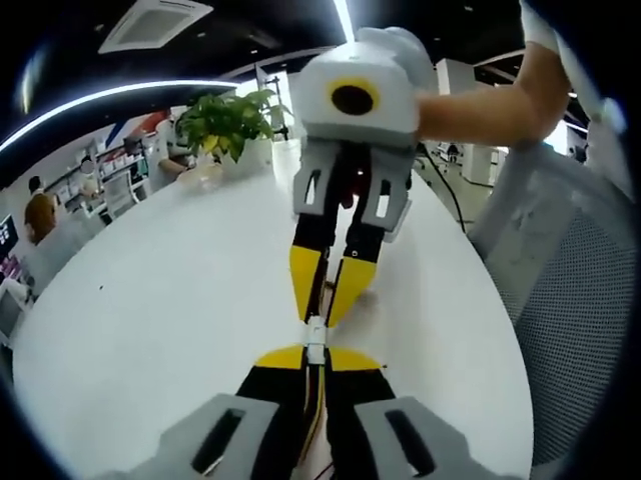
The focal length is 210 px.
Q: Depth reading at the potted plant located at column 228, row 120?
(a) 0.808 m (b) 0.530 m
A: (b) 0.530 m
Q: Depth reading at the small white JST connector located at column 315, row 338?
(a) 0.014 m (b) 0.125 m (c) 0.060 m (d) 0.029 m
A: (b) 0.125 m
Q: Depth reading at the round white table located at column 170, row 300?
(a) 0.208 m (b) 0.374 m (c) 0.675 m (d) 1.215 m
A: (a) 0.208 m
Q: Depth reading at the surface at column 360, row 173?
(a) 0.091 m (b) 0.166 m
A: (b) 0.166 m
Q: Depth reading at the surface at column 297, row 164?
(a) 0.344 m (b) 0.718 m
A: (b) 0.718 m
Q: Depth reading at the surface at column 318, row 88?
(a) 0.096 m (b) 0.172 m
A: (a) 0.096 m
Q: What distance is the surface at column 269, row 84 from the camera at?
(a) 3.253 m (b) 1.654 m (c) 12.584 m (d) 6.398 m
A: (b) 1.654 m
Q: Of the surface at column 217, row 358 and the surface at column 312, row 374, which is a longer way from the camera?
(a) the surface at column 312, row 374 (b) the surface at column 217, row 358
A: (b) the surface at column 217, row 358
